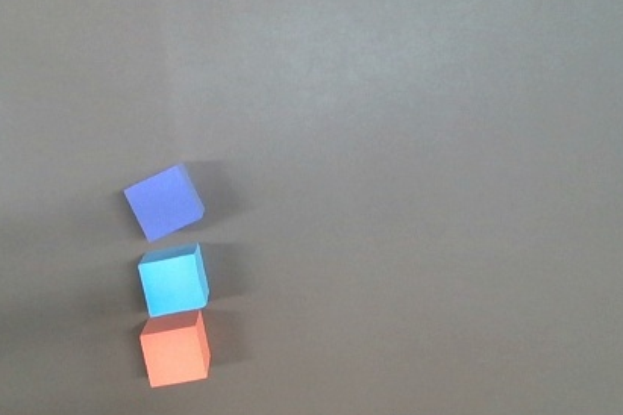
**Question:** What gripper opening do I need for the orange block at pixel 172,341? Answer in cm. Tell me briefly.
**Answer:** The true width of the orange block at pixel 172,341 is 6.8 cm.

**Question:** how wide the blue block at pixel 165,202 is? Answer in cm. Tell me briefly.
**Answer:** The real-world width of the blue block at pixel 165,202 is close to 6.5 cm.

